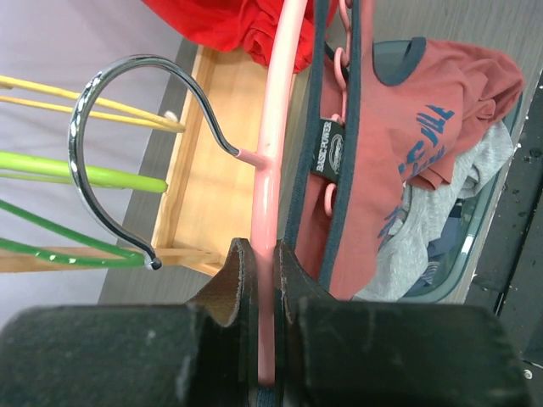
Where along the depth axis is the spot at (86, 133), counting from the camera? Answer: 0.656 metres
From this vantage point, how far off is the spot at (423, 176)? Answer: 0.382 metres
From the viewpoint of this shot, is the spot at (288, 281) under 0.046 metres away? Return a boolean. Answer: False
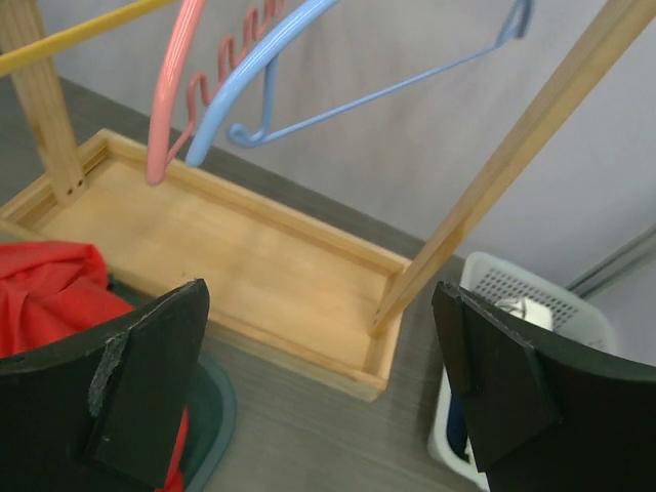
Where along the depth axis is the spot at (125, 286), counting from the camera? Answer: 0.520 metres
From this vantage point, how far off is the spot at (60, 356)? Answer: 0.078 metres
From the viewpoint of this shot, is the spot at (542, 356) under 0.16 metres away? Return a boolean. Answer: True
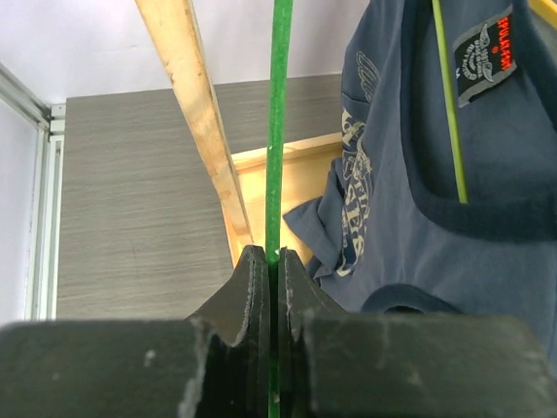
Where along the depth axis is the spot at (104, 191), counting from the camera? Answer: 0.609 metres
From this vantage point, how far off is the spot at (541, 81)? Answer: 0.161 metres
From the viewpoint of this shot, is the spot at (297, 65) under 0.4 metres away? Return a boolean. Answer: False
